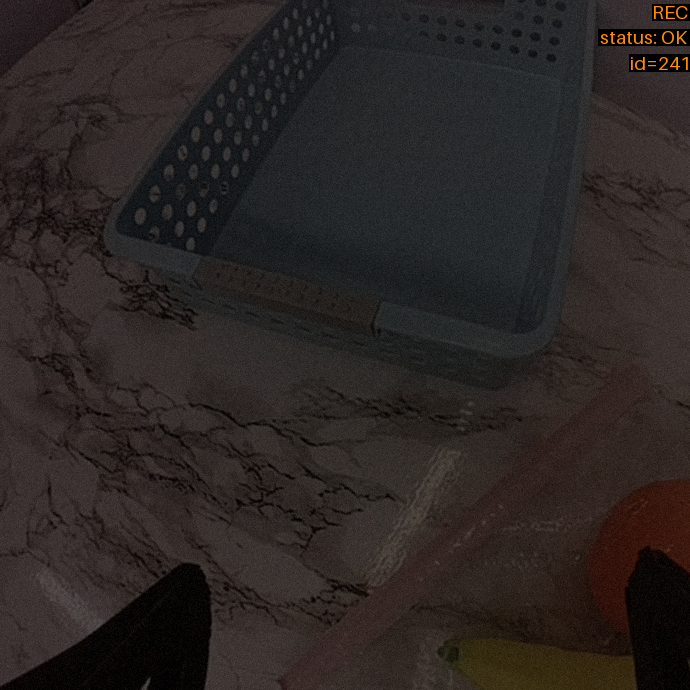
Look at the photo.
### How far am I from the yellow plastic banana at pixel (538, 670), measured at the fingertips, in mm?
99 mm

